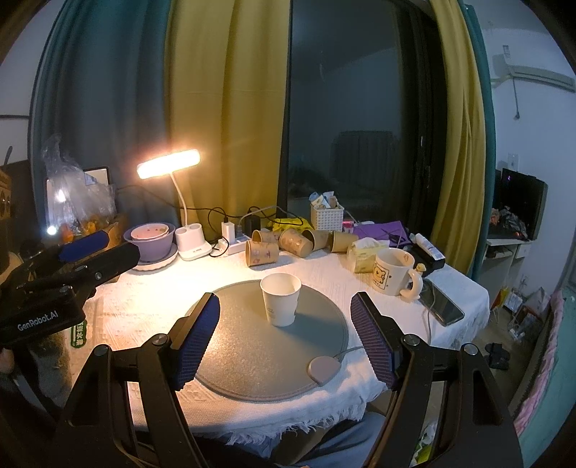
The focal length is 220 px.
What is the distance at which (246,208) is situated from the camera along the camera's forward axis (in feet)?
2.349

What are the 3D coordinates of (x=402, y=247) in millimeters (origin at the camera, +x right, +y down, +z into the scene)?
(376, 36, 639)

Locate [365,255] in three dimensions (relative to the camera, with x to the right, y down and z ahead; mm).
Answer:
(211, 51, 556)

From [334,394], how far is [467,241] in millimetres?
1124

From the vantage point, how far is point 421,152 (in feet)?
3.220

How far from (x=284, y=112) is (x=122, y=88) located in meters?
0.540

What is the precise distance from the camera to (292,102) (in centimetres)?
74.7

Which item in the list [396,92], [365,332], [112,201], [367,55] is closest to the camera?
[365,332]

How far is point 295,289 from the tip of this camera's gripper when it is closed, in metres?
0.282

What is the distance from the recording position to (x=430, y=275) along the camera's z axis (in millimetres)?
519

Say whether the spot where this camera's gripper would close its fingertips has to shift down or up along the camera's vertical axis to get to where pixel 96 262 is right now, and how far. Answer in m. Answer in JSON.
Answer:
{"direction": "up", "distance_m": 0.020}

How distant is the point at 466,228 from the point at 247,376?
47.97 inches

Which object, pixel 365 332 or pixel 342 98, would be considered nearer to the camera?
pixel 365 332

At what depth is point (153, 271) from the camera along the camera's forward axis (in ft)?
1.751

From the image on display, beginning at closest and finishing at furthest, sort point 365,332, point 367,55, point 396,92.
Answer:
point 365,332 < point 367,55 < point 396,92

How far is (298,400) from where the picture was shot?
248 millimetres

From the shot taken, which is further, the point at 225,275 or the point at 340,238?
the point at 340,238

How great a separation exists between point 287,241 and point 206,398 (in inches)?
19.16

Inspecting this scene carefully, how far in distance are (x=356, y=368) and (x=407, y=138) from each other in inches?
48.94

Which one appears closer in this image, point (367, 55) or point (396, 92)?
point (367, 55)

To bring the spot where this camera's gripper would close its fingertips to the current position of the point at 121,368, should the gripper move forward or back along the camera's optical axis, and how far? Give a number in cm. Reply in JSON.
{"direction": "back", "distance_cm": 7.2}

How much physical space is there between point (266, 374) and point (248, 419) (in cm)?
8.1

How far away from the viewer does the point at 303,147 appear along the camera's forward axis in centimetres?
83.4

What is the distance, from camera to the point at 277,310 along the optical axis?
0.370 metres

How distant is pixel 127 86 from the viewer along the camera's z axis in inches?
17.20

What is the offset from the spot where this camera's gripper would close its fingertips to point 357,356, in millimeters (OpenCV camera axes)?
(119, 164, 187)

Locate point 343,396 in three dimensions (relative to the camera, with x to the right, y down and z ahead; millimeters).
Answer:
(87, 239, 257)
